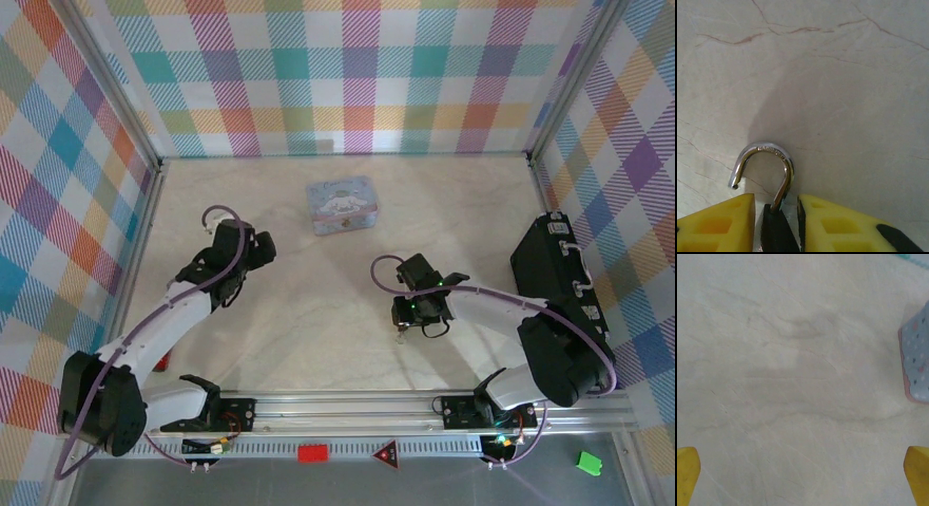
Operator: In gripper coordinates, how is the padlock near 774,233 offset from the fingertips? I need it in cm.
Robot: That's 0.1 centimetres left, 0.0 centimetres down and 1.4 centimetres back.
